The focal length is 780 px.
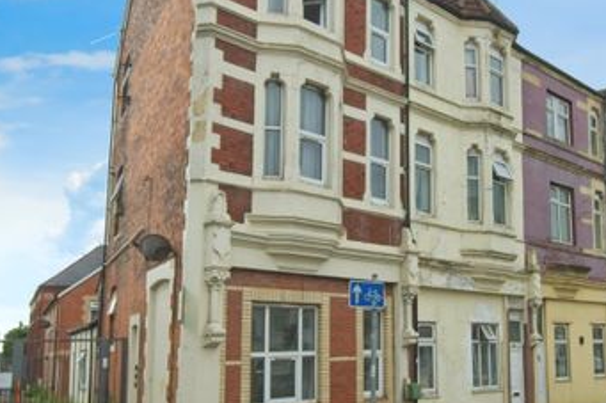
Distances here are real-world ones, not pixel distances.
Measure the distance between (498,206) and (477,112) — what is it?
2.63m

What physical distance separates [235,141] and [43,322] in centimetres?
4314

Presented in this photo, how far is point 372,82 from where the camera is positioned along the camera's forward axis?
17.1 meters

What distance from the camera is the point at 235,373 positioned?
43.5 ft

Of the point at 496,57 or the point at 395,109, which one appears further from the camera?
the point at 496,57

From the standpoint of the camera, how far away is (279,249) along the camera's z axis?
14.1 metres

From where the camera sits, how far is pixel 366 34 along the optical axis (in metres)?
17.2

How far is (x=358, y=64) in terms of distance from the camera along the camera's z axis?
16.7 metres

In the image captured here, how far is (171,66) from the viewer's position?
15.4 meters

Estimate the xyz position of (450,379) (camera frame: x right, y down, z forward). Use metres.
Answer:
(3.38, 4.08, 18.43)

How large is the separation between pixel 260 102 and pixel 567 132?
14.2m

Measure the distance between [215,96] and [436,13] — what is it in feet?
27.0

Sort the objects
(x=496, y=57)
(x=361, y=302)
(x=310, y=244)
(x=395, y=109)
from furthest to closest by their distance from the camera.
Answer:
(x=496, y=57)
(x=395, y=109)
(x=310, y=244)
(x=361, y=302)

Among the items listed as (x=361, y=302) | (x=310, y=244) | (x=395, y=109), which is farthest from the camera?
(x=395, y=109)

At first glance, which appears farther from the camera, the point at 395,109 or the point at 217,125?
the point at 395,109

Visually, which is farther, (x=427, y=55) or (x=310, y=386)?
(x=427, y=55)

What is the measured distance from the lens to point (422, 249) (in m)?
17.9

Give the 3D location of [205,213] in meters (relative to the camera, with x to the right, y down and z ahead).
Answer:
(-1.66, 0.21, 13.19)

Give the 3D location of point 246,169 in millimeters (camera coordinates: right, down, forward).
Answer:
(-1023, -578, 13944)

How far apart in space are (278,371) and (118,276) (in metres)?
7.47

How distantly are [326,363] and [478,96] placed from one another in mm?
9023

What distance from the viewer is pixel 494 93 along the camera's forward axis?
21.2 meters

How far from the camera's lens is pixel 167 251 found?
1394 cm
